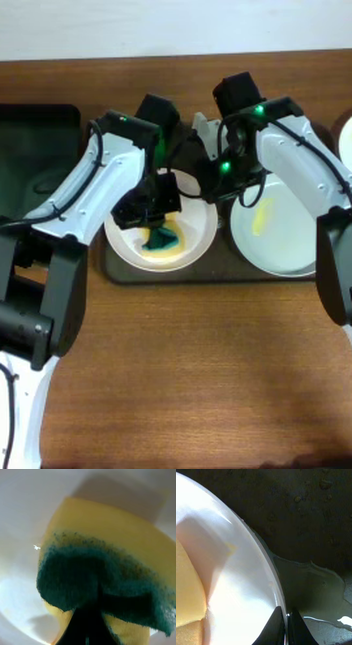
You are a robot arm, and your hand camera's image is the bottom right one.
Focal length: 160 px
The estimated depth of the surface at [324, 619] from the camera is 9 centimeters.
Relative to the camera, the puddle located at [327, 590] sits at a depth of 9 centimeters.
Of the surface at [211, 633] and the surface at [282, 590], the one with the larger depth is the surface at [211, 633].
